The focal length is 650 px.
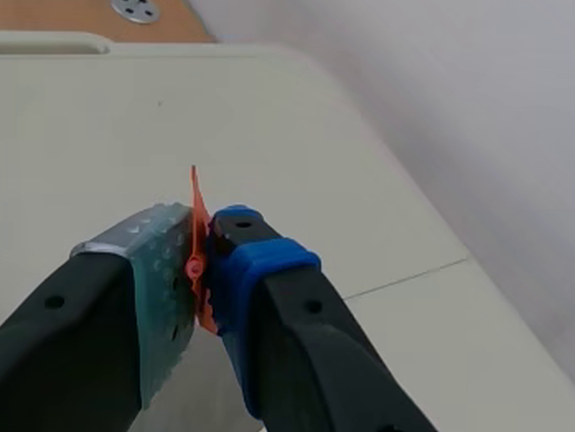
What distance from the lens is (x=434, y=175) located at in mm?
731

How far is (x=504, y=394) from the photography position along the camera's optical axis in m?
0.45

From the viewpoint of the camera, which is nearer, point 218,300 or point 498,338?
point 218,300

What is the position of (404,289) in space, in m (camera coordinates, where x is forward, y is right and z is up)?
(0.475, 0.085, -0.054)

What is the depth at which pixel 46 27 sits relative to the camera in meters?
0.84

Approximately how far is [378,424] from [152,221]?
0.07m

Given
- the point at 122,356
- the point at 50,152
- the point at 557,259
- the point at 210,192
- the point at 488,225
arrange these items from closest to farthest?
the point at 122,356 → the point at 50,152 → the point at 210,192 → the point at 557,259 → the point at 488,225

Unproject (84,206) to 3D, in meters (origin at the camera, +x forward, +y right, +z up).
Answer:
(0.402, -0.127, 0.006)

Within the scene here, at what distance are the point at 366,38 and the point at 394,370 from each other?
467 mm

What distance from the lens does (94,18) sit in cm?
88.9

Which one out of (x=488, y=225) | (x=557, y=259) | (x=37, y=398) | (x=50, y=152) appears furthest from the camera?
(x=488, y=225)

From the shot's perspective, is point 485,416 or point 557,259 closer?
point 485,416

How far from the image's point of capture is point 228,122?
1.684 feet

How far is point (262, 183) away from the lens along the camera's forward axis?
0.48 m

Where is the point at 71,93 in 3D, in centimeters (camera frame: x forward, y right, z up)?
(45.8, -15.5, 8.8)

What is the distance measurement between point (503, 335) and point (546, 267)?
19.0 cm

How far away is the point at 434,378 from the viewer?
0.43 metres

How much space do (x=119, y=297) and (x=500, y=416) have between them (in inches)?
15.54

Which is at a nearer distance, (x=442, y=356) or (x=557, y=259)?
(x=442, y=356)

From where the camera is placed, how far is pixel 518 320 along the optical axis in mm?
505

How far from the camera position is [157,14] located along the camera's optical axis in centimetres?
96.3

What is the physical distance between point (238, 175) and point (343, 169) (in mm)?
102

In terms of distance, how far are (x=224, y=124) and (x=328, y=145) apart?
3.71 inches
